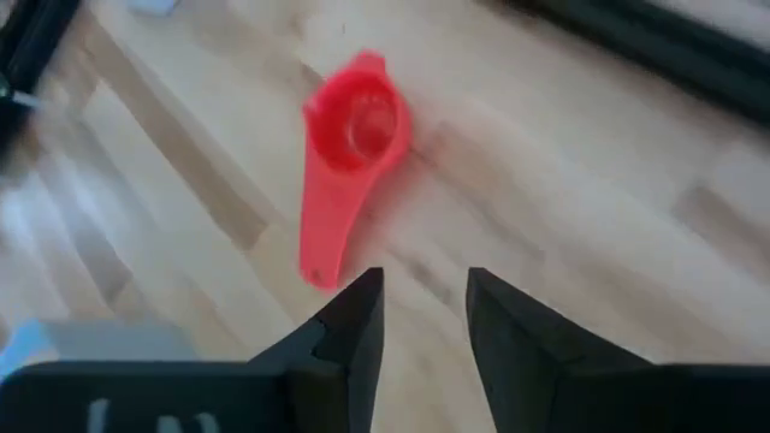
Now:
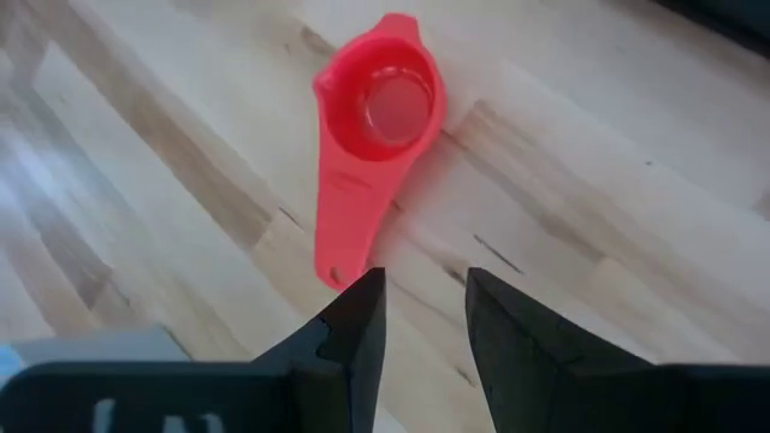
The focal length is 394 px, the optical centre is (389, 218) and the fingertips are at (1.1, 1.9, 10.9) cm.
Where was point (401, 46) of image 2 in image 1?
[372, 79]
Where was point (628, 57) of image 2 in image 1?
[566, 86]
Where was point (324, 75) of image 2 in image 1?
[310, 101]
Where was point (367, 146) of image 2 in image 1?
[347, 162]
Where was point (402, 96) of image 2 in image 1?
[374, 120]
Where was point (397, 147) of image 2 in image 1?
[370, 162]
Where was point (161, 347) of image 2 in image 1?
[169, 341]
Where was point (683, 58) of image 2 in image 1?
[611, 87]
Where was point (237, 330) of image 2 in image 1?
[234, 326]
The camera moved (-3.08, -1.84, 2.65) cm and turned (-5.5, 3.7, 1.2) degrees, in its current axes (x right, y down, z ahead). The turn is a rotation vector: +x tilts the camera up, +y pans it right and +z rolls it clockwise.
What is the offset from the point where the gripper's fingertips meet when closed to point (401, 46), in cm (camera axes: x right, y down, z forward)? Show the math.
In image 1: (372, 79)
Lens distortion: small
With the camera's turn undone = (372, 79) rotated by (5.5, -3.7, -1.2) degrees = (342, 35)
Shift in x = 342 - 401 = -59 px
Pixels from centre = 342 - 389 = -47 px
Depth = (focal length × move right - pixels from centre × move ahead) / shift = (394 × (-3.08) - (-47) × 2.65) / (-59) = (-1213.52 - (-124.55)) / (-59) = -1088.97 / (-59) = 18.5 cm
Right of the camera = (x - centre x) × depth / focal length = (401 - 389) × 18.5 / 394 = 0.6 cm
Down from the camera = (y - centre y) × depth / focal length = (46 - 218) × 18.5 / 394 = -8.1 cm
Offset = (right, down, depth) - fingertips = (0.6, -8.1, 18.5) - (1.1, 1.9, 10.9) = (-0.5, -10.0, 7.6) cm
Would closing now pinch that exact spot? no
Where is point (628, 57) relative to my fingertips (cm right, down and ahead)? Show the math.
In image 1: (566, 86)
Lens distortion: small
With the camera's turn undone = (566, 86) rotated by (5.5, -3.7, -1.2) degrees = (539, 43)
Shift in x = 539 - 628 = -89 px
Pixels from centre = 539 - 389 = 150 px
Depth = (focal length × move right - pixels from centre × move ahead) / shift = (394 × (-3.08) - 150 × 2.65) / (-89) = (-1213.52 - 397.5) / (-89) = -1611.02 / (-89) = 18.1 cm
Right of the camera ≈ 11.1 cm
Down from the camera ≈ -7.5 cm
Offset = (right, down, depth) - fingertips = (11.1, -7.5, 18.1) - (1.1, 1.9, 10.9) = (10.0, -9.4, 7.2) cm
Would closing now pinch that exact spot? no
